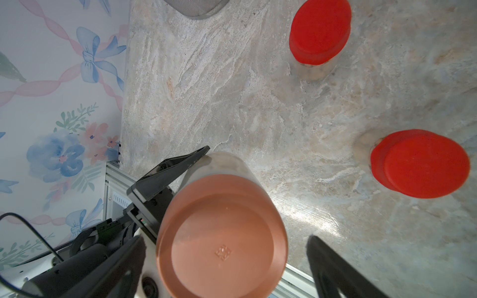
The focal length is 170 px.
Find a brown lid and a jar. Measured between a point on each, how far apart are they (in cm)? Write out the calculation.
Brown lid: at (222, 248), depth ≈ 9.6 cm
Jar: at (320, 30), depth ≈ 20.6 cm
Gap across the image ≈ 22.4 cm
Depth gap = 20.6 − 9.6 = 11.0 cm
Total distance = √(gap across the image² + depth gap²) = √(22.4² + 11.0²) = 25.0 cm
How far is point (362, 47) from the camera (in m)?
0.29
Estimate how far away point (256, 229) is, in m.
0.10
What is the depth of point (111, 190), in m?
0.65
